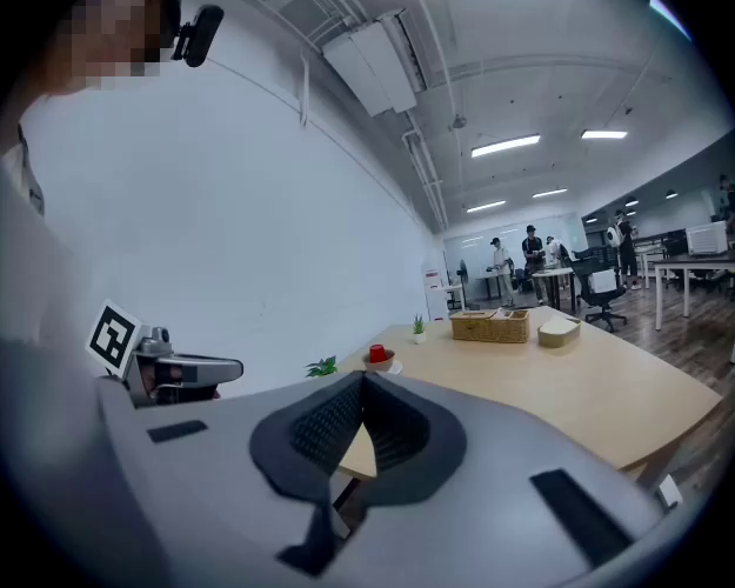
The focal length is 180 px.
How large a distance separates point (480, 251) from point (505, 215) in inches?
65.08

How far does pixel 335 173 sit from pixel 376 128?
1948 millimetres

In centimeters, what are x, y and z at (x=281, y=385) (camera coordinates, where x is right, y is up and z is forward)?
(-28.1, -30.3, 52.0)

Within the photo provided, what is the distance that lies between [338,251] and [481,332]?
0.774 meters

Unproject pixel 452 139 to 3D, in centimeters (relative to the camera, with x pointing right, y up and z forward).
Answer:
(154.1, 277.8, 237.8)

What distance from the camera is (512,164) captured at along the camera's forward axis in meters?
2.836

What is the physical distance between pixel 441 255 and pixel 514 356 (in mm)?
5052

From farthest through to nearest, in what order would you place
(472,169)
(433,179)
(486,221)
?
(486,221) → (472,169) → (433,179)

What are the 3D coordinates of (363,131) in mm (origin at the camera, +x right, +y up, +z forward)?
(-43, 2023, 1720)

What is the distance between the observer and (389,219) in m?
1.830

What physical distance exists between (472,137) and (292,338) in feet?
13.175

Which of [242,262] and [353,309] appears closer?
[242,262]

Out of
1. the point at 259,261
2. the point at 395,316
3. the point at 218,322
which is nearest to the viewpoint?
the point at 218,322

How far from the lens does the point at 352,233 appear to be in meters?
1.075

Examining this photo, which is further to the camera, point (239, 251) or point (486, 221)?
point (486, 221)

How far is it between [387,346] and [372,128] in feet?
9.245

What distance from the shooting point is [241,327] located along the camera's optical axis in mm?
447

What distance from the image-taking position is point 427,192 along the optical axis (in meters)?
3.157

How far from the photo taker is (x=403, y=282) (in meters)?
1.852

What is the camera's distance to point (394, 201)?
2148 mm

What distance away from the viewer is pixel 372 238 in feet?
4.403

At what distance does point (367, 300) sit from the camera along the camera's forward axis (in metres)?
1.107

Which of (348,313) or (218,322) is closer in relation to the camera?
(218,322)
